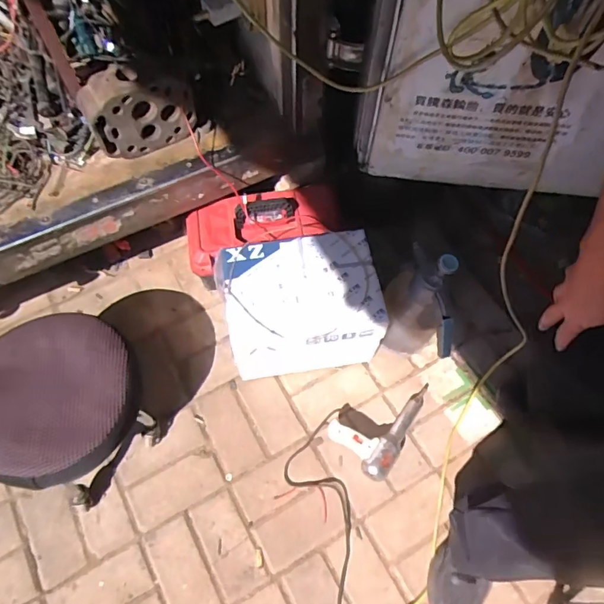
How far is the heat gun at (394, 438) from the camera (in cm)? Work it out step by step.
Edge pixels: (327, 426), (427, 390)
Actual span ≈ 23.4 cm
Span in the image = sqrt((427 - 327)^2 + (426 - 390)^2) = 106 px
Focal length ≈ 470 px
Distance from the camera = focal length * actual span / span in the image = 470 * 23.4 / 106 = 103.8 cm
